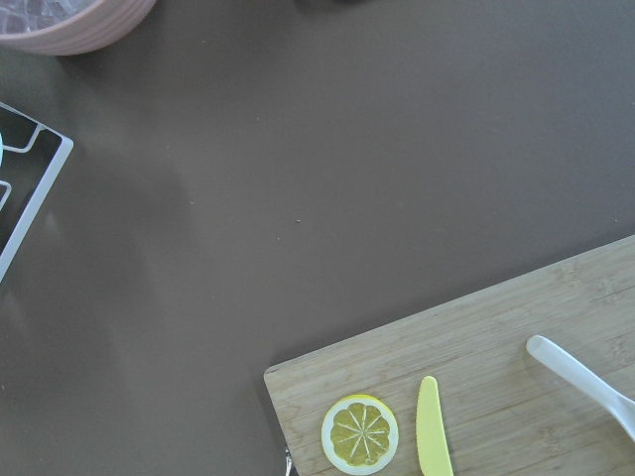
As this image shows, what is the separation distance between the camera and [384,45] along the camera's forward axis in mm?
380

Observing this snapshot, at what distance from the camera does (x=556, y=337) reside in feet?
1.125

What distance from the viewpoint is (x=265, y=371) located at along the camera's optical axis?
371mm

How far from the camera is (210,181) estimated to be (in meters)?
0.384

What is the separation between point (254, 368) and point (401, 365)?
0.117 metres

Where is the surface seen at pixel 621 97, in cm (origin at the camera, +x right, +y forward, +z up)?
(24.1, 36.4, 11.3)

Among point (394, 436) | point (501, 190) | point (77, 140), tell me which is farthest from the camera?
point (77, 140)

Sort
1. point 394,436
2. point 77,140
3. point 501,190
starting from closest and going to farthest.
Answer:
point 394,436 < point 501,190 < point 77,140

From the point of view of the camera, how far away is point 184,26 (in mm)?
394

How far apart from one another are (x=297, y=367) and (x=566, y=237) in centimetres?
23.3

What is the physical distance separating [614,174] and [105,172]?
41.4 cm

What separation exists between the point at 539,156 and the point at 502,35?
4.06 inches

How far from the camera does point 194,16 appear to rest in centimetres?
39.3

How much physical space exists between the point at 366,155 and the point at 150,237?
0.629 feet

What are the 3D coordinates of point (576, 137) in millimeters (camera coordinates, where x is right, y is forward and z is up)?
(205, 365, 82)

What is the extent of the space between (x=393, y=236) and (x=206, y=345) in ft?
0.576

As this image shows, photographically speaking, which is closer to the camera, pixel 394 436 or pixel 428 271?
pixel 394 436

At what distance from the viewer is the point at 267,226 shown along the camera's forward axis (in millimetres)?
379

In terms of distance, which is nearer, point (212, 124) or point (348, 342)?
point (348, 342)

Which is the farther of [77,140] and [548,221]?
[77,140]

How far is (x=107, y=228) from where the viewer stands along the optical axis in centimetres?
38.8

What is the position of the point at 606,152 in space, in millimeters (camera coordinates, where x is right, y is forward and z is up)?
(227, 362, 70)

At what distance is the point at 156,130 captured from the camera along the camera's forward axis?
390 millimetres
